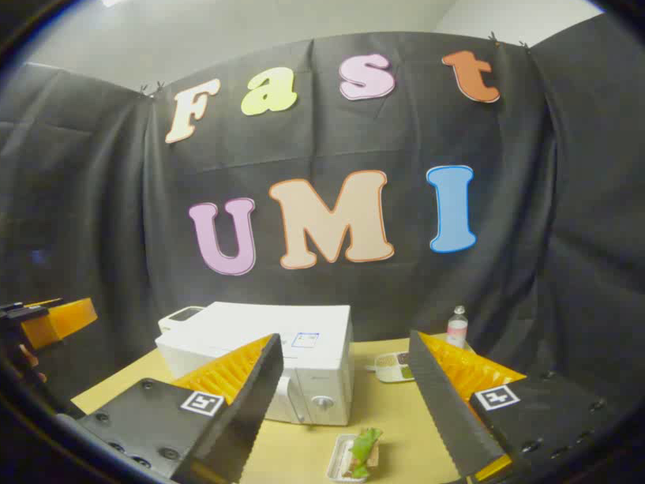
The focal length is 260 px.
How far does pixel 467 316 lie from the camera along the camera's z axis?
0.742 metres

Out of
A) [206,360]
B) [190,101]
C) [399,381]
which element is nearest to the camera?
[206,360]

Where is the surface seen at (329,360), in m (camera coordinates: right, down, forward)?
(0.008, 0.235, 0.398)

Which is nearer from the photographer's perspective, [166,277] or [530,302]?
[530,302]

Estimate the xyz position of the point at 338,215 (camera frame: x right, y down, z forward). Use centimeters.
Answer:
(4.7, -9.2, 76.0)

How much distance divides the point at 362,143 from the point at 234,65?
671 millimetres

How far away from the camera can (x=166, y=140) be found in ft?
2.680

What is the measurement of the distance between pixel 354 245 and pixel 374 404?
528mm

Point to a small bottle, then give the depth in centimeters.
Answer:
(458, 328), 60.4 centimeters

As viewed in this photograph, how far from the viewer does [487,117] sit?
0.629 metres

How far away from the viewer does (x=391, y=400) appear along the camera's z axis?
0.500m

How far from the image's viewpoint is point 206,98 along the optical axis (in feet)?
2.507

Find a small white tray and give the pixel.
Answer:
(340,459)

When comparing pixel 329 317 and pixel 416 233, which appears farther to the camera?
pixel 416 233

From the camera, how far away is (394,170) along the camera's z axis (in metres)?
0.714

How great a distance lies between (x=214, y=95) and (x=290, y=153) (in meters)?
0.461

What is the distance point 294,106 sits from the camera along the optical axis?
740mm

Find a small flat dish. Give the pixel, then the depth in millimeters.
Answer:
[393,367], 633 millimeters

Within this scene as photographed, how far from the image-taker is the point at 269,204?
0.793m

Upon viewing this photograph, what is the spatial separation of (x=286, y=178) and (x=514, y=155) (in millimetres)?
777
